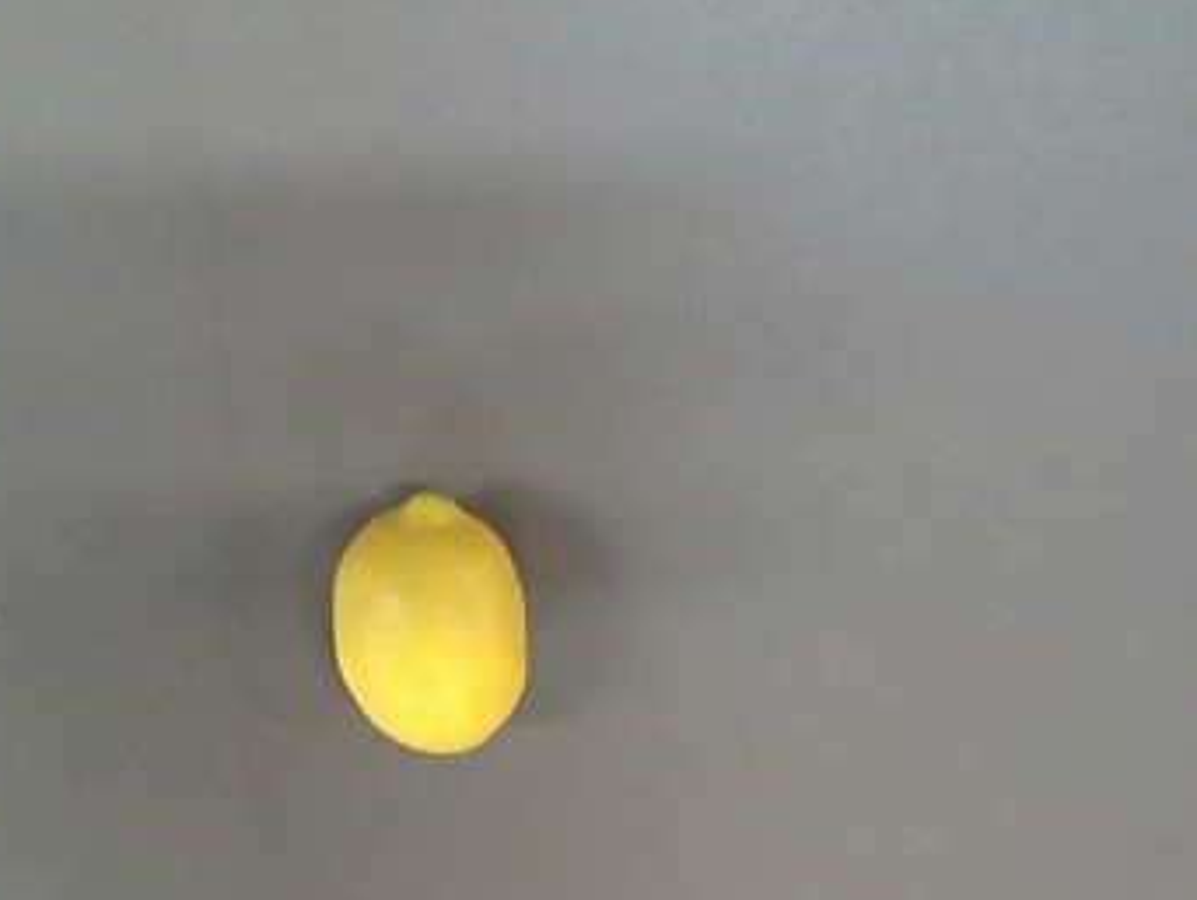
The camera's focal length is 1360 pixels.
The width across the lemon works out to 6.2 centimetres.
